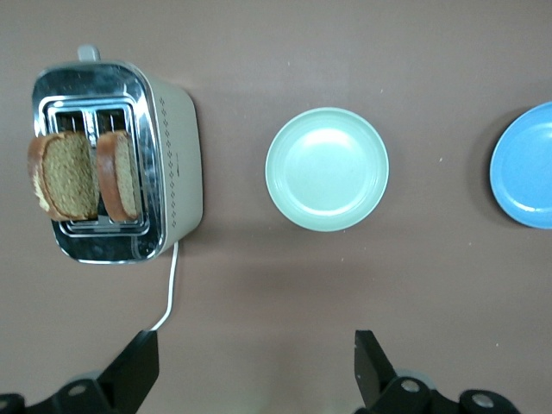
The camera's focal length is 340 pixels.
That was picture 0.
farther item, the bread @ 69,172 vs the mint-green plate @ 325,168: mint-green plate
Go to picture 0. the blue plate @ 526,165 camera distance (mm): 538
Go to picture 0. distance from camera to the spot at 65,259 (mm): 638
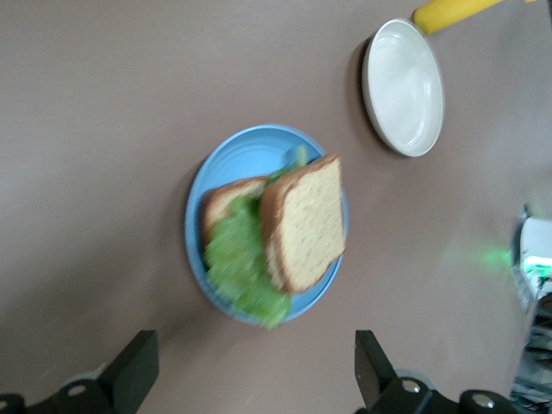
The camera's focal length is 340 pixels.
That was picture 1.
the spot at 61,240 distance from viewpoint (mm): 251
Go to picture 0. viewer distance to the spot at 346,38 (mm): 528
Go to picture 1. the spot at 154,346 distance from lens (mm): 149
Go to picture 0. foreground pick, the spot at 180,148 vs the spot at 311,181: spot at 180,148
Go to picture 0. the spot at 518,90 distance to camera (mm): 523
